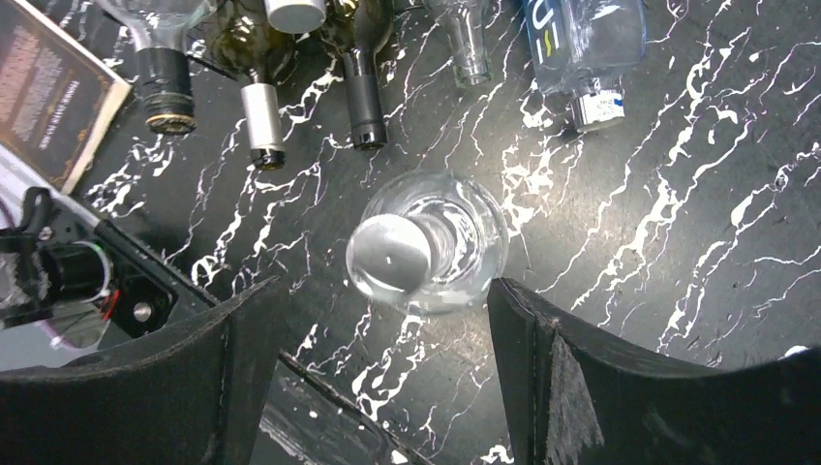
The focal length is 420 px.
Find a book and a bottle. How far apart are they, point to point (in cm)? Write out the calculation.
Book: at (64, 92), depth ≈ 44.3 cm
Bottle: at (589, 33), depth ≈ 27.6 cm
Offset in the image plane ≈ 48.8 cm
Depth offset = 44.3 − 27.6 = 16.7 cm
Straight-line distance = √(offset in the image plane² + depth offset²) = √(48.8² + 16.7²) = 51.6 cm
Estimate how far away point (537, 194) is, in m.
0.37
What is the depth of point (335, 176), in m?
0.40
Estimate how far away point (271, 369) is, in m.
0.13
